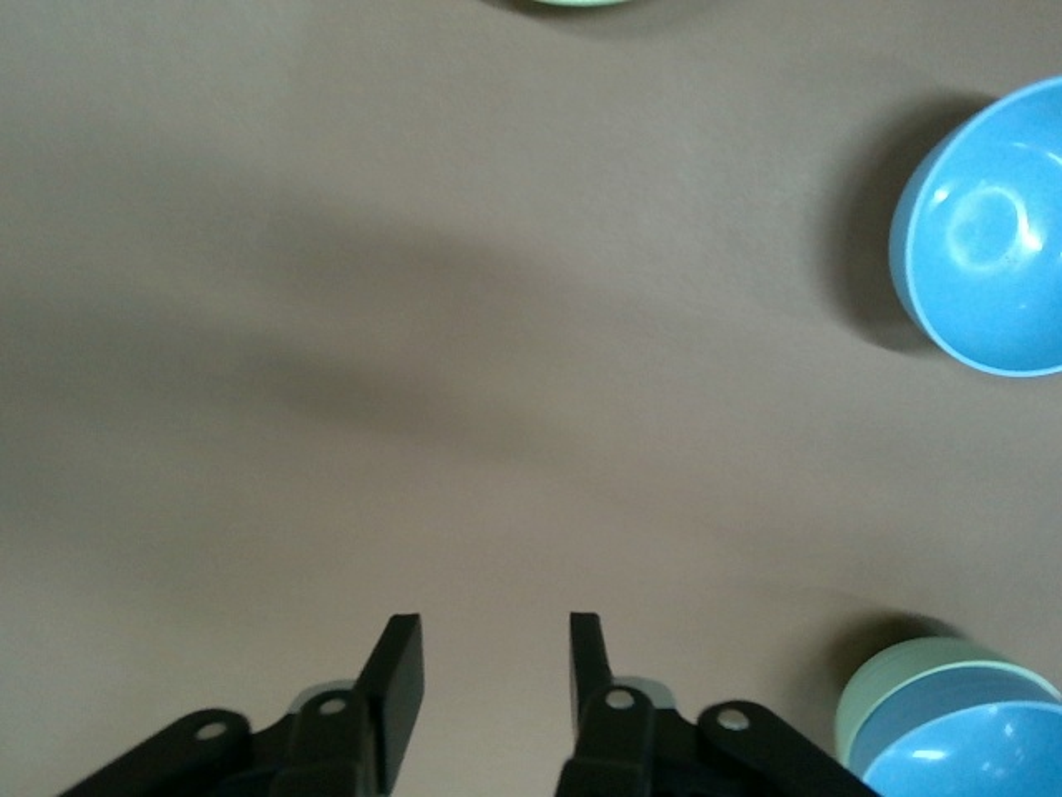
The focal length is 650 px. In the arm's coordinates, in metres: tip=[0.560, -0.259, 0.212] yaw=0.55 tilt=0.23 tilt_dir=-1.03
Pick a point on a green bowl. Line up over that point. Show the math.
Green bowl: at (880, 678)
Going straight down, the gripper lands at: (518, 394)
Offset right in the image ≈ 0.215 m
Offset up in the image ≈ -0.172 m
Image right, in the arm's axes = (cos(yaw), sin(yaw)) = (cos(0.55), sin(0.55)) = (0.853, 0.523)
Image up, in the arm's axes = (-sin(yaw), cos(yaw)) = (-0.523, 0.853)
Move = offset right × image right + offset up × image up = 0.215 × (0.853, 0.523) + (-0.172) × (-0.523, 0.853) = (0.273, -0.034) m
Goal = tip + move = (0.560, -0.259) + (0.273, -0.034) = (0.833, -0.293) m
Length of the move = √(0.273² + (-0.034)²) = 0.275 m
Lined up already (within 0.02 m)? 0.275 ≥ 0.02, so no
